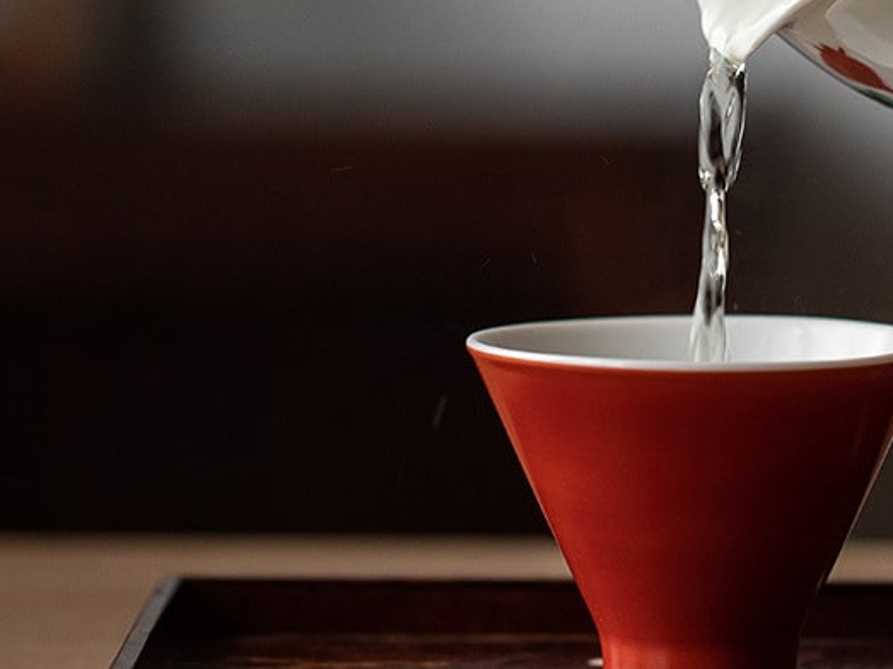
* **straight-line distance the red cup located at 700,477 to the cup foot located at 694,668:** 32 mm
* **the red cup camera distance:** 423 mm
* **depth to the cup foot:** 435 mm
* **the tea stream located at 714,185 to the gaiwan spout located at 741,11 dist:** 41 mm
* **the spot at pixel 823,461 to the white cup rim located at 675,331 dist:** 56 mm
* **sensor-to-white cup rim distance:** 475 mm
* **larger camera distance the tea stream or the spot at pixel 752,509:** the tea stream
